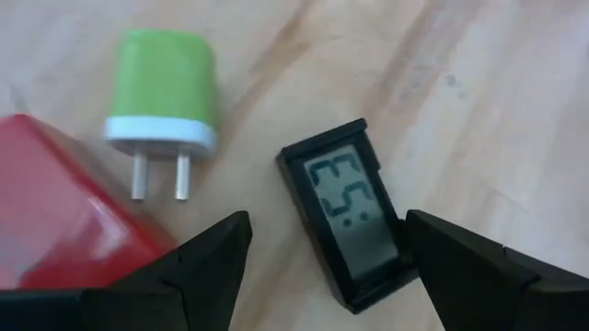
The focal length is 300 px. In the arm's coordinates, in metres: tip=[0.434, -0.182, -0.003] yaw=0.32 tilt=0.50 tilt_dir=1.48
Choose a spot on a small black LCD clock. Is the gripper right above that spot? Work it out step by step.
Small black LCD clock: at (350, 221)
Where the gripper would land: (324, 220)
Error right in the image ≈ 0.006 m
Error up in the image ≈ 0.000 m
Image right, in the arm's axes = (cos(yaw), sin(yaw)) = (cos(0.32), sin(0.32)) = (0.949, 0.315)
Image up, in the arm's axes = (-sin(yaw), cos(yaw)) = (-0.315, 0.949)
Move = error right × image right + error up × image up = 0.006 × (0.949, 0.315) + 0.000 × (-0.315, 0.949) = (0.006, 0.002) m
Target = tip + move = (0.434, -0.182) + (0.006, 0.002) = (0.440, -0.180) m
Length of the move = √(0.006² + 0.002²) = 0.006 m
Lined up (within 0.02 m)? 0.006 < 0.02, so yes
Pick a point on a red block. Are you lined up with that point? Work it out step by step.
Red block: at (63, 229)
Where the gripper would land: (324, 220)
Error right in the image ≈ -0.072 m
Error up in the image ≈ 0.001 m
Image right, in the arm's axes = (cos(yaw), sin(yaw)) = (cos(0.32), sin(0.32)) = (0.949, 0.315)
Image up, in the arm's axes = (-sin(yaw), cos(yaw)) = (-0.315, 0.949)
Move = error right × image right + error up × image up = -0.072 × (0.949, 0.315) + 0.001 × (-0.315, 0.949) = (-0.069, -0.022) m
Target = tip + move = (0.434, -0.182) + (-0.069, -0.022) = (0.365, -0.204) m
Length of the move = √((-0.069)² + (-0.022)²) = 0.072 m
Lined up (within 0.02 m)? 0.072 ≥ 0.02, so no
